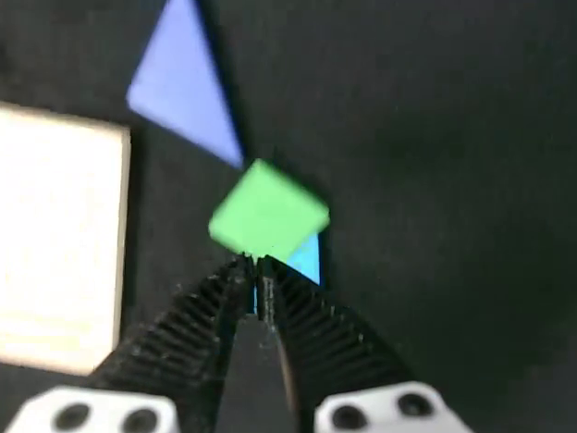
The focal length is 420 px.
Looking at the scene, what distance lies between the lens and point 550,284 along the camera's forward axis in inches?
7.76

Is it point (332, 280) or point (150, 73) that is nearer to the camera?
point (150, 73)

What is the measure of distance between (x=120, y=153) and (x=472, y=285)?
6.51 inches

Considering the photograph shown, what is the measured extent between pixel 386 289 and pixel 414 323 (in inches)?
1.00

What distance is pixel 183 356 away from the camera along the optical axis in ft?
0.294

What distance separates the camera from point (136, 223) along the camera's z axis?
182 millimetres

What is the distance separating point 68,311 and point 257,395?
104 mm

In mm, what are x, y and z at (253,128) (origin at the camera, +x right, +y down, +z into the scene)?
(-14, -35, 165)

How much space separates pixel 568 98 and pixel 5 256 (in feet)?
0.802

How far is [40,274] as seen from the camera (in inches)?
7.55

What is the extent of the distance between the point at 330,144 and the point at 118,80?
8.5cm

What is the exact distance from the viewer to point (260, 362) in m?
0.215

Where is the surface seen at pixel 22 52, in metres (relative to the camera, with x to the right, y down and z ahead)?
(-0.099, -0.061, 0.154)

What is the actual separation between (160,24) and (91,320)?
0.138 meters

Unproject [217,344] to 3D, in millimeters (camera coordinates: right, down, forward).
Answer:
(-16, 29, 94)

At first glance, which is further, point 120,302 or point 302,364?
point 120,302

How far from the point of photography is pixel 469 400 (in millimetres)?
227

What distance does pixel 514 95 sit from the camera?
0.162 m

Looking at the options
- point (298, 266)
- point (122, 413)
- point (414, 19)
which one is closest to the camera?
point (122, 413)

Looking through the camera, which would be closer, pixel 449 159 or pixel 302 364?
pixel 302 364

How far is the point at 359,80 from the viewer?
0.158 m

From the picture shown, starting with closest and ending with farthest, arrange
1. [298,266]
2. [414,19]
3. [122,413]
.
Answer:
[122,413] < [414,19] < [298,266]

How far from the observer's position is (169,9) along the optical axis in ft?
0.481
